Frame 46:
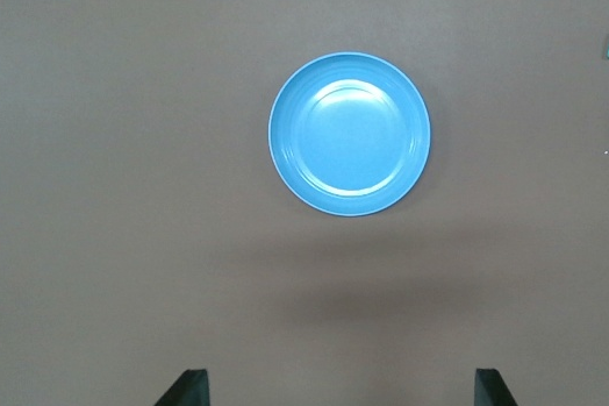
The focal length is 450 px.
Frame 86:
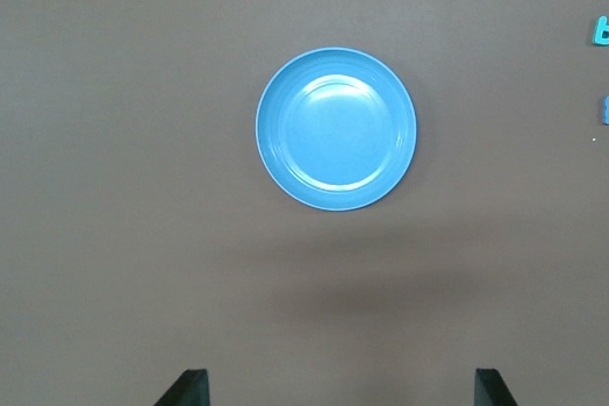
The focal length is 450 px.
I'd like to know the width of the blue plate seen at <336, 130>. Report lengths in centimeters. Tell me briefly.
Close to 20.0 cm.
